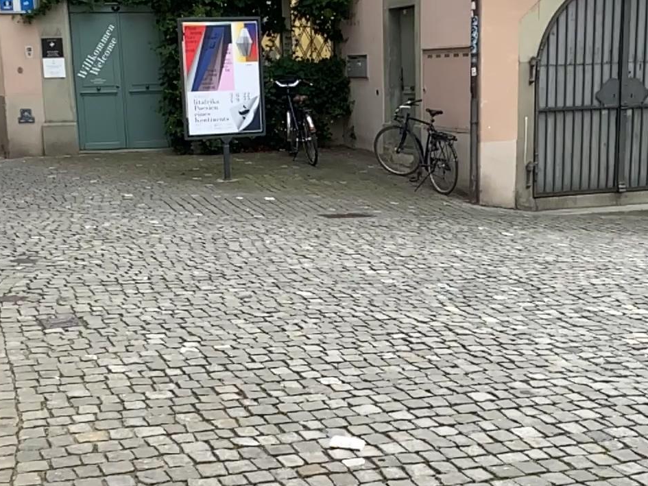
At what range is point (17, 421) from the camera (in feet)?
14.5

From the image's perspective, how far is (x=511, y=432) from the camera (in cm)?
451

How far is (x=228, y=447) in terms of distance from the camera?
13.8 feet

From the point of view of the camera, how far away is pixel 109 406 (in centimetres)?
464

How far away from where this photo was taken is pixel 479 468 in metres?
4.08

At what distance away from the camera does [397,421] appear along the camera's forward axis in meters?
4.58

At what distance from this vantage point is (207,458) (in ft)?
13.4
